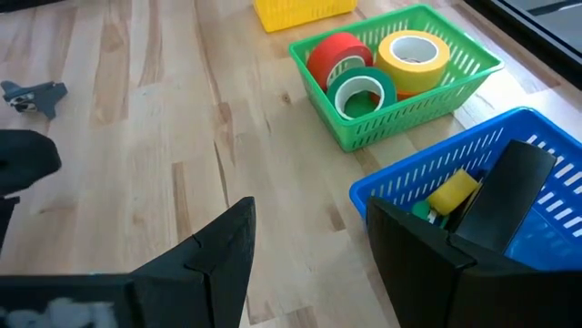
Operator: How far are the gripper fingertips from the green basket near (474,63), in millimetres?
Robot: 240 millimetres.
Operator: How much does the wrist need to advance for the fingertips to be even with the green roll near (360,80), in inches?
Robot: It's 7.0 inches.
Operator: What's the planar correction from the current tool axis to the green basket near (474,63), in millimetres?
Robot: You'd move 153 millimetres right and 46 millimetres up.
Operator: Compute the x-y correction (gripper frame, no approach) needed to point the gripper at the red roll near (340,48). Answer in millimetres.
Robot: You'd move 34 millimetres right and 58 millimetres up.
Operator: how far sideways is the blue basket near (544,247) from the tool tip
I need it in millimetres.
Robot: Close to 169 millimetres right.
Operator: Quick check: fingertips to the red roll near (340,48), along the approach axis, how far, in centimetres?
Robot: Roughly 18.2 centimetres.
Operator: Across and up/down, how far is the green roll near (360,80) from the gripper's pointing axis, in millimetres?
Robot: You'd move 53 millimetres right and 31 millimetres up.
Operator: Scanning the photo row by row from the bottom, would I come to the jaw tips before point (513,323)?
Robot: No.
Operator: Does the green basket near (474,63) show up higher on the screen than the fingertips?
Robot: Yes.
